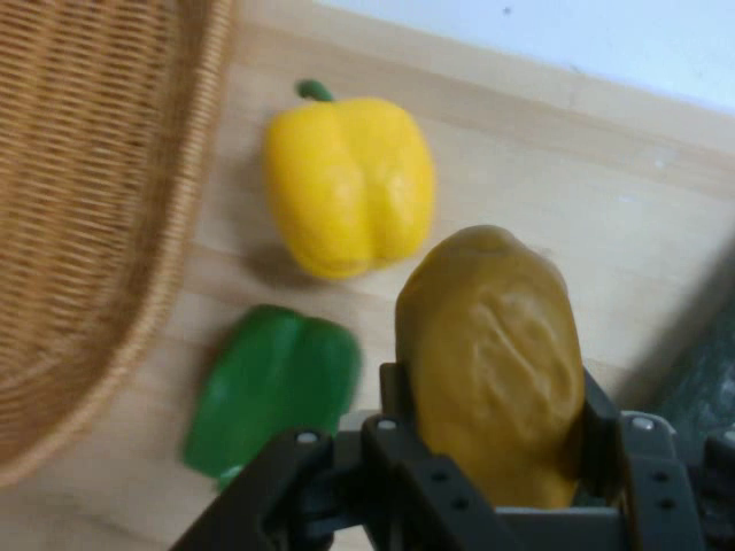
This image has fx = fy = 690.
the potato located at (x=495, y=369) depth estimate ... 0.155 m
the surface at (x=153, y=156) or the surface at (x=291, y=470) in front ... the surface at (x=291, y=470)
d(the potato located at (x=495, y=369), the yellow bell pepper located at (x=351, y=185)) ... 0.142 m
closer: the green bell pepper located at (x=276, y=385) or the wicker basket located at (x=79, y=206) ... the green bell pepper
